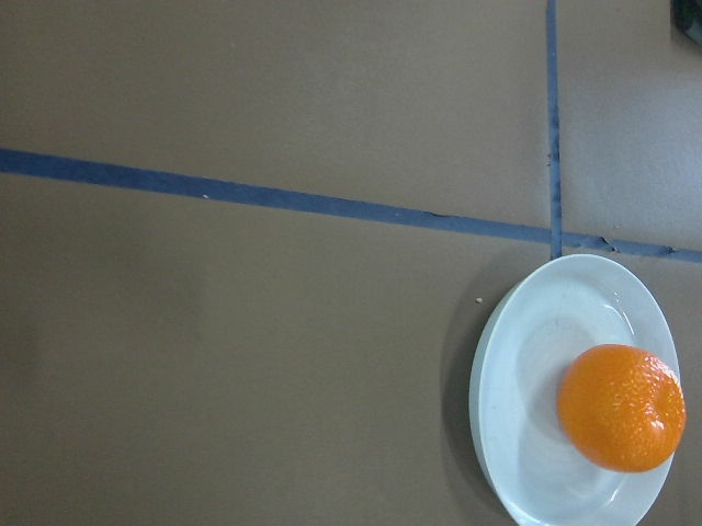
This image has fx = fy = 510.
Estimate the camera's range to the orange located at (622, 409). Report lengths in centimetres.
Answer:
30.9 cm
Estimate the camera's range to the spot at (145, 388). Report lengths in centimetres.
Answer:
23.2 cm
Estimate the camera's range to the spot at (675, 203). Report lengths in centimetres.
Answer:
41.6 cm
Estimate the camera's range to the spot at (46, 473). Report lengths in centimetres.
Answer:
21.2 cm
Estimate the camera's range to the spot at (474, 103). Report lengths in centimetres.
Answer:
32.8 cm
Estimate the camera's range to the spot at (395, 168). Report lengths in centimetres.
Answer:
29.8 cm
